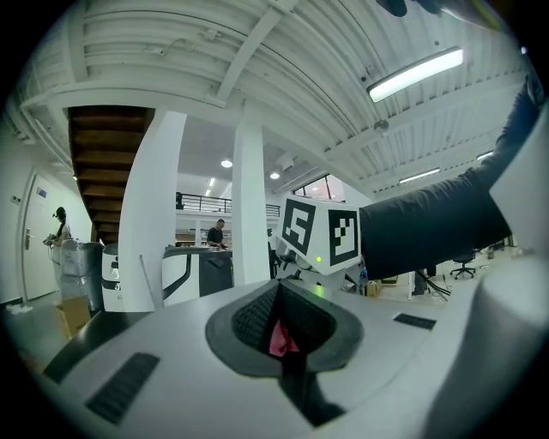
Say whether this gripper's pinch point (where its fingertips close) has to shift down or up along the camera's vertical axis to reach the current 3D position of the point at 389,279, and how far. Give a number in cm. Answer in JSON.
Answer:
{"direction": "down", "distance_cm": 154.8}

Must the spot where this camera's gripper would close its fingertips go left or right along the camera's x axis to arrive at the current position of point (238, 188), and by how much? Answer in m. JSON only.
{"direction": "left", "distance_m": 0.334}

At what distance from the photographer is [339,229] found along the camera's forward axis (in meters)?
0.114

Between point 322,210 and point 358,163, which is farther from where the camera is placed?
point 358,163

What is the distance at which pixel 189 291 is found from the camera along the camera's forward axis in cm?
93.0

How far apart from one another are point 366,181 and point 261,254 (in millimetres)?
3763

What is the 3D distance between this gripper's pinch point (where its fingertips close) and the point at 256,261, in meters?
0.864

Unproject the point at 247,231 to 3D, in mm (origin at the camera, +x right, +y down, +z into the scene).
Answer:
(-221, 111, 917)

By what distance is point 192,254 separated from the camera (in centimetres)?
103.9

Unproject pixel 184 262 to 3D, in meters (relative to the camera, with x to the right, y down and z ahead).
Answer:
(-0.837, 0.416, 0.985)

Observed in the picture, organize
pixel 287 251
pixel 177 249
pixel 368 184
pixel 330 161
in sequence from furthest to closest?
pixel 368 184
pixel 330 161
pixel 177 249
pixel 287 251

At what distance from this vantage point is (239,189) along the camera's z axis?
3.200 ft

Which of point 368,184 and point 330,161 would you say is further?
point 368,184

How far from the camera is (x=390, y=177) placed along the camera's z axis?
2838 mm

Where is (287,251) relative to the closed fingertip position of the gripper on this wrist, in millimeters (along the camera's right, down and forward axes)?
(4, -10, 46)

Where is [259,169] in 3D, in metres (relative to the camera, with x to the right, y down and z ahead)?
(-0.165, -0.420, 1.106)

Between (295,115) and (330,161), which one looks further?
(330,161)

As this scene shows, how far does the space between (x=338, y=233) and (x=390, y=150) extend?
10.702 ft

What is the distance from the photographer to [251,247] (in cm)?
91.4

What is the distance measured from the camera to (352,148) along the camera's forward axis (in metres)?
1.827

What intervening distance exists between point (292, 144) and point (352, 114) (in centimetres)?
95.5

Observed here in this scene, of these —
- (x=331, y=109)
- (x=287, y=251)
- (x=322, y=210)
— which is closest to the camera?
(x=322, y=210)

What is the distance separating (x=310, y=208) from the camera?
0.121 metres

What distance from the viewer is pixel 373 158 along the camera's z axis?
233.0cm

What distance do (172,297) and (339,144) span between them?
3031 mm

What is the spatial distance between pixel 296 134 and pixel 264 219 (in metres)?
1.388
